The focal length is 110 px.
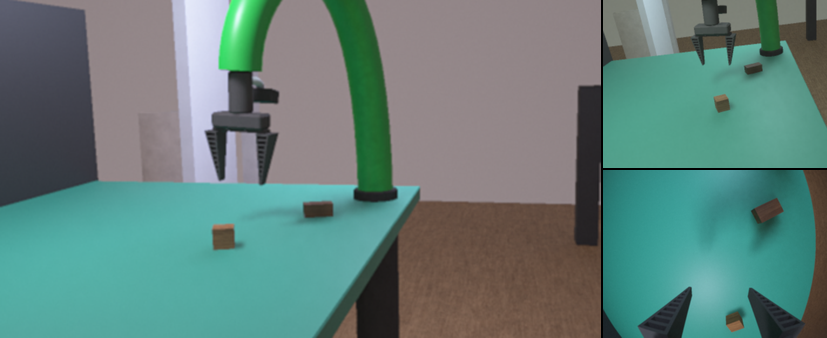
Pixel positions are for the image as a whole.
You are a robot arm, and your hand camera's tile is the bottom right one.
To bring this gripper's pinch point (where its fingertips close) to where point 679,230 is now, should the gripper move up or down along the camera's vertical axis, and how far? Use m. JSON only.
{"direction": "up", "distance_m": 0.096}

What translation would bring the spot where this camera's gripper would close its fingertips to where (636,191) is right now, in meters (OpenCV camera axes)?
(-0.197, -0.202, 0.049)

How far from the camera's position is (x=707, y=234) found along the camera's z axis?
202 millimetres

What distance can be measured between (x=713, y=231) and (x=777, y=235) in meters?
0.129

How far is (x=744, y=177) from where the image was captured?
6.92 inches

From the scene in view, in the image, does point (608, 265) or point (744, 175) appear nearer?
point (744, 175)

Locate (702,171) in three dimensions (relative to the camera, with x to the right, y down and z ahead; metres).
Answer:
(-0.025, -0.167, 0.177)

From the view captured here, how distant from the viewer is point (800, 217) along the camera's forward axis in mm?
183

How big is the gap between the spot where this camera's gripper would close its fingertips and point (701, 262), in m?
0.088

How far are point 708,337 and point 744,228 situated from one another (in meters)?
0.308

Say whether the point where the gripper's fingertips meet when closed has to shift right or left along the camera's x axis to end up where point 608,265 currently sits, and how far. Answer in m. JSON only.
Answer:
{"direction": "left", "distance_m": 0.350}

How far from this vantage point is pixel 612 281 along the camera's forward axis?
0.799ft

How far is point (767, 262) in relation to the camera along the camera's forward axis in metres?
0.207

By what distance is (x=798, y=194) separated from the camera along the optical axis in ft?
0.566

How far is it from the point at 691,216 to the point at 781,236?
184 millimetres

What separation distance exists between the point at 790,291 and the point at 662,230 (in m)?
0.327

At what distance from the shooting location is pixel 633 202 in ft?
0.638

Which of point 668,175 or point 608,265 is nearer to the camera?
point 668,175

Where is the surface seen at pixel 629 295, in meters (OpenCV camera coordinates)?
(-0.259, 0.127, 0.247)

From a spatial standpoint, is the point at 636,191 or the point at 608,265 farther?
the point at 608,265

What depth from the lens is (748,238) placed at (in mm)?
200

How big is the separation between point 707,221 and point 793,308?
0.318 m

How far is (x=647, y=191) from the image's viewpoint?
0.619ft

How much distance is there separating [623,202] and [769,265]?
1.266ft

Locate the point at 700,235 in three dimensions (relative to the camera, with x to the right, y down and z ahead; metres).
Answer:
(-0.027, -0.035, 0.203)
